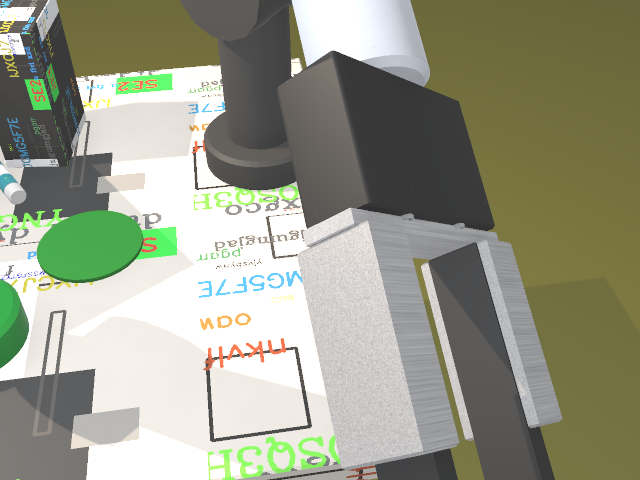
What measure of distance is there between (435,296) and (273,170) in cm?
44.2

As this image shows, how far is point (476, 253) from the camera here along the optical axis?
0.290 metres

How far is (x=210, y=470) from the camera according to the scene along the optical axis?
0.511 metres

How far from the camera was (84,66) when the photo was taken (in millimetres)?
2216

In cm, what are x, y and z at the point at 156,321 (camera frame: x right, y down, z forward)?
(-13.4, 6.7, 61.3)

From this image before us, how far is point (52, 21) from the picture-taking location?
0.739 m

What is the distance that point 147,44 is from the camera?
2317 millimetres

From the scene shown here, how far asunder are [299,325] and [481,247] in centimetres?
33.6

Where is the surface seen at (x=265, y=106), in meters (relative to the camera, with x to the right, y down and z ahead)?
(-0.051, -0.126, 0.704)

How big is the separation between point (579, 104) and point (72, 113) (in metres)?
1.586

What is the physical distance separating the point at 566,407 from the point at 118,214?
90.7 cm

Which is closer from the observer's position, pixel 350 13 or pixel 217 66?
pixel 350 13

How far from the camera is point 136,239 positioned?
2.243ft

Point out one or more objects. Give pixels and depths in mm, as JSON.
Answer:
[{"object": "coaster", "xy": [90, 246], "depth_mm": 677}]

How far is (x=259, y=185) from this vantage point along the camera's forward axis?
73.4 cm

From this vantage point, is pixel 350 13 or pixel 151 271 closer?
pixel 350 13

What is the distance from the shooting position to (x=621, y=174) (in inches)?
70.58

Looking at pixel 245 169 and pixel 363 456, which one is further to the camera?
pixel 245 169
